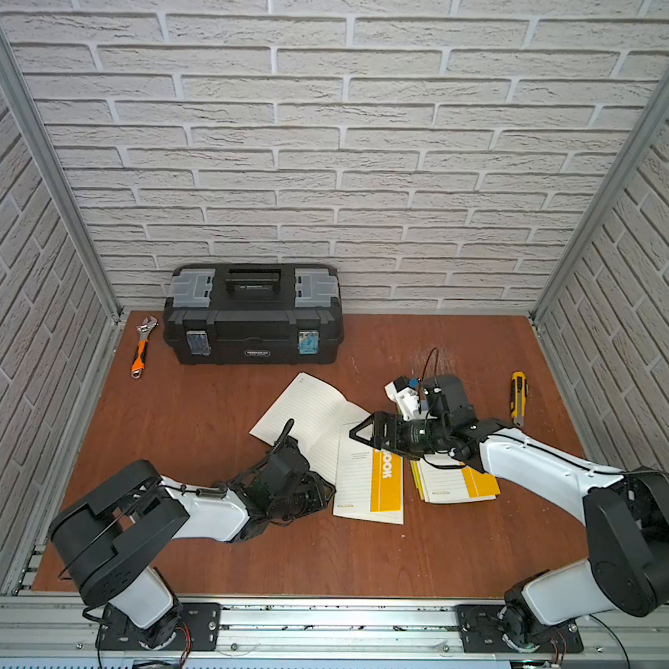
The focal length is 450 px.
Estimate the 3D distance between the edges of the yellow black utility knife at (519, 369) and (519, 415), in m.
0.117
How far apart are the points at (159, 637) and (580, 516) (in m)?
0.597
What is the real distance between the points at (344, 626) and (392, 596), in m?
0.098
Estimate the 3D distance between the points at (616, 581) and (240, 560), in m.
0.591
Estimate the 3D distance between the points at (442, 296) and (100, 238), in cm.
90.4
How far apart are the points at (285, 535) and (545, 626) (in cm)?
44.1
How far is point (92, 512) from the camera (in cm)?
47.5
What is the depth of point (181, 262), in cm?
114.7
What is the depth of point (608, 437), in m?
0.990
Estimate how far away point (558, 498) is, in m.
0.532
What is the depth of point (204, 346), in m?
1.022
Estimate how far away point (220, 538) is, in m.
0.632
